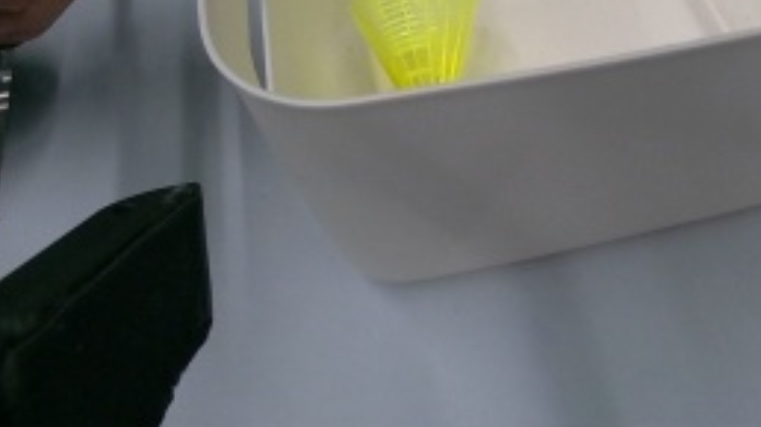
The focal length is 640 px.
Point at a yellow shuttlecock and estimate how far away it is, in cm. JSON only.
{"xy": [417, 25], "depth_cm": 29.3}
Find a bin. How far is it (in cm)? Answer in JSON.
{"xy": [659, 98], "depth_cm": 17.4}
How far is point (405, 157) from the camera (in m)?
0.176
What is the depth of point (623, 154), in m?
0.202
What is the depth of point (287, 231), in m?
0.296
